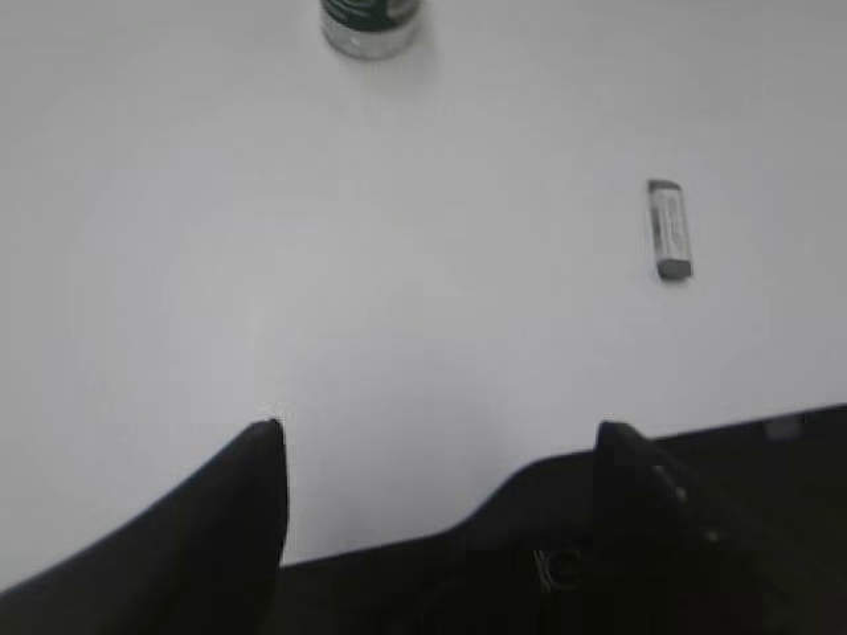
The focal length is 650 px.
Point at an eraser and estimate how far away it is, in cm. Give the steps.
Location: (671, 229)
Opposite edges: (652, 232), (687, 227)
Apparent size = √((687 − 652)² + (232 − 227)²) = 35 px
True size ≈ 1.9 cm
Distance = focal length × true size / apparent size = 650 × 1.9 / 35 = 35.3 cm
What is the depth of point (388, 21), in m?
0.358
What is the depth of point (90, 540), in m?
0.279
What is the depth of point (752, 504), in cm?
32.2
